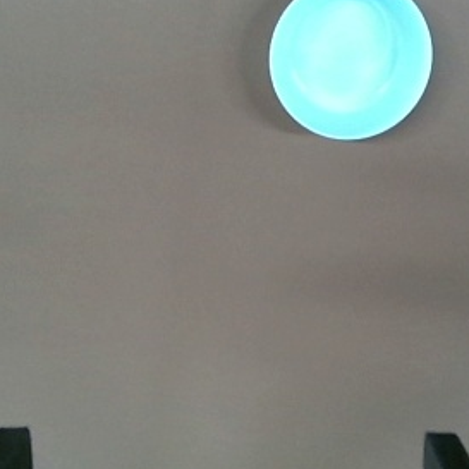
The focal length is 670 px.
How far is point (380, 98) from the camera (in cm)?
52.7
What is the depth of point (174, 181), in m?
0.553
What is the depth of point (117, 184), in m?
0.554
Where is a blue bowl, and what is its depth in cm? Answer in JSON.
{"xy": [351, 48], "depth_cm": 52.4}
